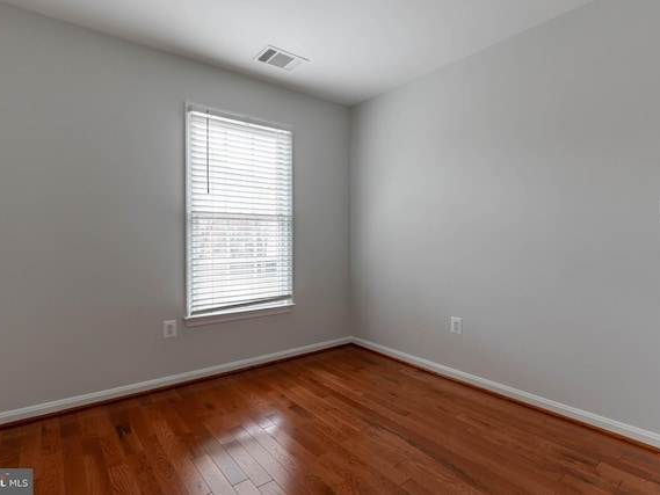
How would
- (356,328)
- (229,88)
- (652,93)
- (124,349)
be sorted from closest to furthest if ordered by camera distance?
1. (652,93)
2. (124,349)
3. (229,88)
4. (356,328)

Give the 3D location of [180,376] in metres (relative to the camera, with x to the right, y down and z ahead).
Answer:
(-1.16, 1.00, 2.75)

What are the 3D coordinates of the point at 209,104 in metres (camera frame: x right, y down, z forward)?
(-0.97, -1.15, 2.86)

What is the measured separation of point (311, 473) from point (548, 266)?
191 centimetres

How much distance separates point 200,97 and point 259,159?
66 centimetres

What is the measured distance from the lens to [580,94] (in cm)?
221

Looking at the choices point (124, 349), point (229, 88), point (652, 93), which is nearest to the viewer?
point (652, 93)

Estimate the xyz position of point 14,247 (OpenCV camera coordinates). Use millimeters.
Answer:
(-1911, 1, 2123)

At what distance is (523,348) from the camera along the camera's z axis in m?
2.49

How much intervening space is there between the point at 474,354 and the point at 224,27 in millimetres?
2950

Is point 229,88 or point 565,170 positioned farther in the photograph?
point 229,88

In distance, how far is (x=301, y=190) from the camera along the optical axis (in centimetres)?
343

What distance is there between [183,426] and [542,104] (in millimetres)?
3050

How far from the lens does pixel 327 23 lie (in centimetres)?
234

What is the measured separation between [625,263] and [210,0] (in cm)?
284

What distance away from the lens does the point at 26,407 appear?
216 centimetres

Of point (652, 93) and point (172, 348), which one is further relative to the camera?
point (172, 348)

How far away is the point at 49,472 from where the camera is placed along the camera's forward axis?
5.52ft

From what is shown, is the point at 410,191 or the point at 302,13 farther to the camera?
the point at 410,191

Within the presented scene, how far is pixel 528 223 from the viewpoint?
2.46m

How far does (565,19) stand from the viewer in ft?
7.40

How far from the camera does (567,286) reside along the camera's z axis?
2276 mm

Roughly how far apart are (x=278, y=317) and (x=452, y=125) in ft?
7.32
